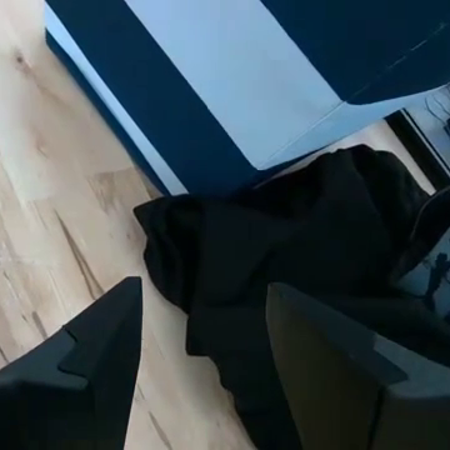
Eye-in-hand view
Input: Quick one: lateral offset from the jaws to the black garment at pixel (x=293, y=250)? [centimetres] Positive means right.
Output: +6.0
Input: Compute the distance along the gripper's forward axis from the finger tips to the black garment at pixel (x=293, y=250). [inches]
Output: 4.6
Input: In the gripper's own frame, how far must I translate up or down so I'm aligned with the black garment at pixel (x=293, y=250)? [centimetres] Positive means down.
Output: +3.9
